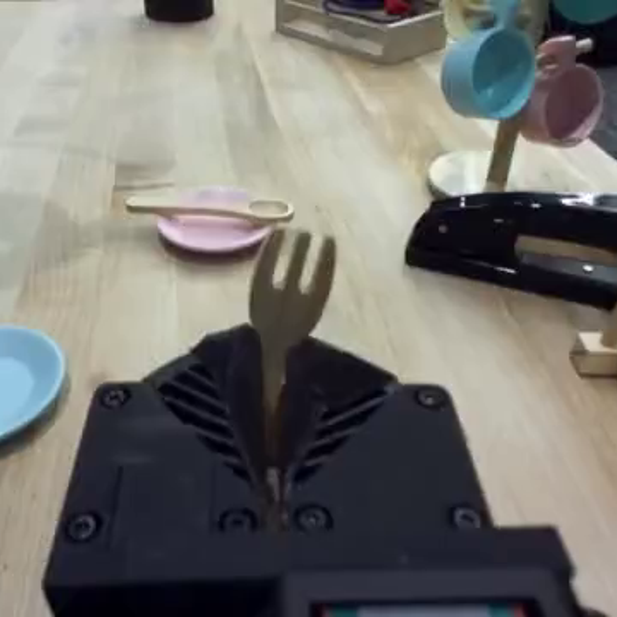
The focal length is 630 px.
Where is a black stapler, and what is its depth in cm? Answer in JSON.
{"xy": [556, 245], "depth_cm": 35.8}
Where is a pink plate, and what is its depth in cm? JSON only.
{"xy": [204, 233], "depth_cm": 40.8}
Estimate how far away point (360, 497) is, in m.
0.12
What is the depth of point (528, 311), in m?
0.36
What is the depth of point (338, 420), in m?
0.14
